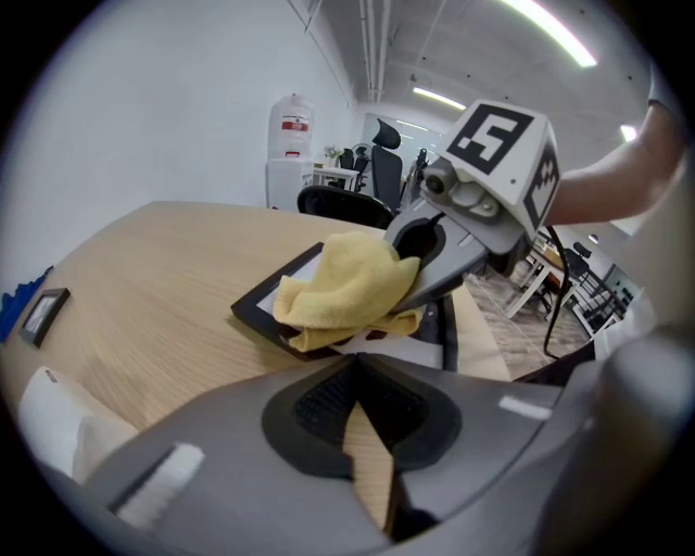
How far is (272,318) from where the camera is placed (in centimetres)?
13.0

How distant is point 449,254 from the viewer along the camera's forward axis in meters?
0.11

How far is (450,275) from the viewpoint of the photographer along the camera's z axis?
109 millimetres

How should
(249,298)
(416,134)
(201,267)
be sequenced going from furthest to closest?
(416,134), (201,267), (249,298)

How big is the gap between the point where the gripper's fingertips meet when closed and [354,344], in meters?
0.02

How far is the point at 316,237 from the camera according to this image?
0.916 feet

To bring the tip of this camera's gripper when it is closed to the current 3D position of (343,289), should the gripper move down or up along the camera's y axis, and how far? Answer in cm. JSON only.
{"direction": "up", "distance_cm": 4.4}

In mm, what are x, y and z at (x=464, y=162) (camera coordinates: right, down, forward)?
(81, -80, 87)

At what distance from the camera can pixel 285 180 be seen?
1.08 m

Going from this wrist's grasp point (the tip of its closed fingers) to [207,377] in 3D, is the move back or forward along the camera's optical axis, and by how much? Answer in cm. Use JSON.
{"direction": "back", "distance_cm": 2.1}

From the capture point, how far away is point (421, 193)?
0.15 metres

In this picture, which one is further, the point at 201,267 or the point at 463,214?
the point at 201,267

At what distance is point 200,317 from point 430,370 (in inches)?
7.62

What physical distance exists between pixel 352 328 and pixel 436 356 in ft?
0.28

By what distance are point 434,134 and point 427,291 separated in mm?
5032

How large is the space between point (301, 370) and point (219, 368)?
0.08m

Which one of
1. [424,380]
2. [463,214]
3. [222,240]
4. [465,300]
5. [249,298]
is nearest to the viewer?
[424,380]

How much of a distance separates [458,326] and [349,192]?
1.632 ft

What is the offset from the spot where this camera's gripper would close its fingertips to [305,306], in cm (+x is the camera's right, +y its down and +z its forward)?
(-3.8, -3.2, 0.3)

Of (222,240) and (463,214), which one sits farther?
(222,240)

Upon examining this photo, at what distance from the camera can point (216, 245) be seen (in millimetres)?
216

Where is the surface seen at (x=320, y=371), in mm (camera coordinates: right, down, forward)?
(-15, 52, 81)

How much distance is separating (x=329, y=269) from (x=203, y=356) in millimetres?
127

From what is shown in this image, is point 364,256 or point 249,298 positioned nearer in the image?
point 364,256

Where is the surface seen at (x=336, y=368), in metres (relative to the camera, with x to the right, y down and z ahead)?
(-0.007, 0.053, 0.087)

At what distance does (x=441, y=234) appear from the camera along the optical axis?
0.399ft

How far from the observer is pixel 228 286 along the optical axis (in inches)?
6.38
